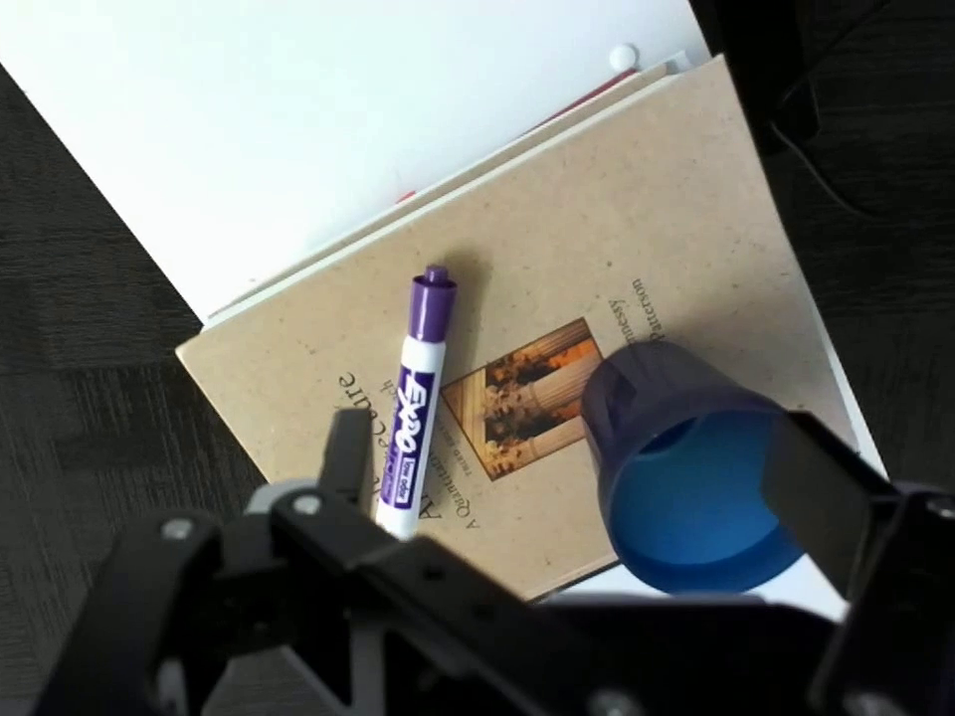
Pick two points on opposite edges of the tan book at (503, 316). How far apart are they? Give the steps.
Physical span ≈ 15.9 cm
Edge pixels: (442, 192), (597, 506)
Span in pixels = sqrt((597 - 442)^2 + (506 - 192)^2) = 350 px
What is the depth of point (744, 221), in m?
0.291
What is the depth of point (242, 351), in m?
0.304
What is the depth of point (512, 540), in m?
0.342
